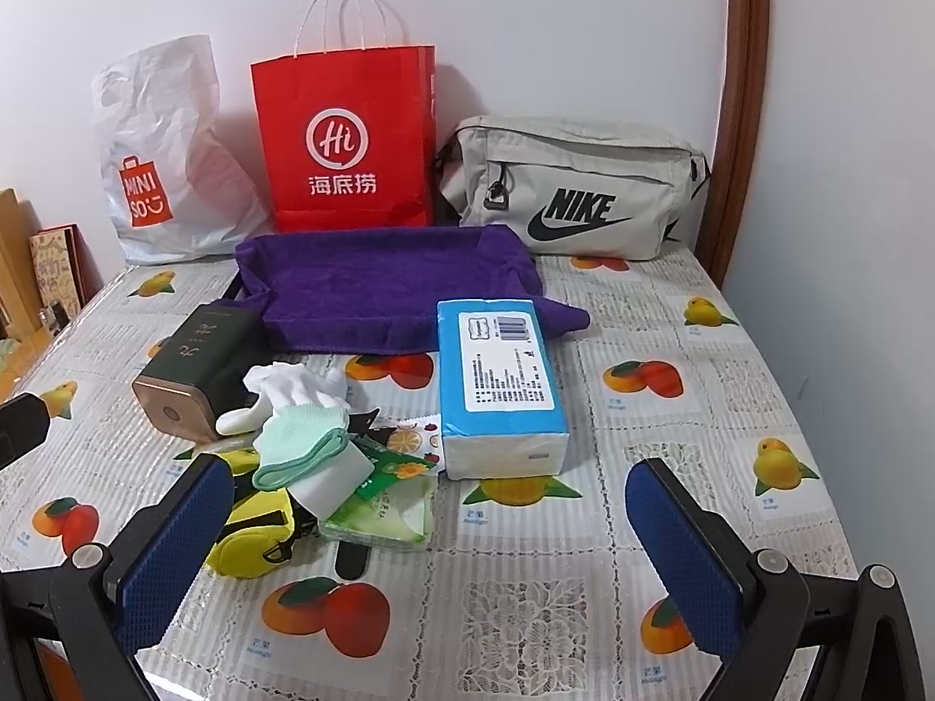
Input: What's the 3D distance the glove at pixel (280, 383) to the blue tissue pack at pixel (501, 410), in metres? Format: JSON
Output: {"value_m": 0.162}
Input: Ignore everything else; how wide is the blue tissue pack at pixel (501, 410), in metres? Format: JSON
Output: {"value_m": 0.087}
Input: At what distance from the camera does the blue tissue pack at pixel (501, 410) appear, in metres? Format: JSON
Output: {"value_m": 0.318}
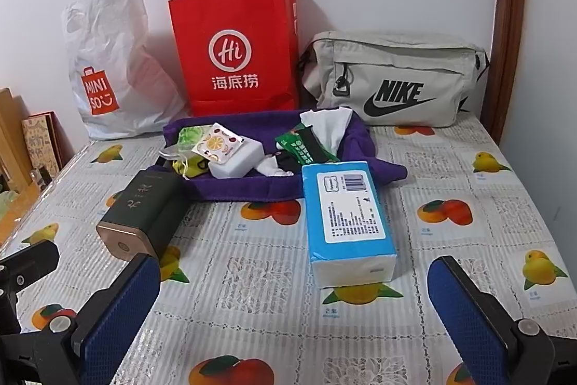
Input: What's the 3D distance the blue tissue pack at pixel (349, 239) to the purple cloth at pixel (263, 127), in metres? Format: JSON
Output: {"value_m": 0.353}
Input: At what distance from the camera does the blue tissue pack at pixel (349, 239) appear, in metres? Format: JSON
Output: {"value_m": 0.321}
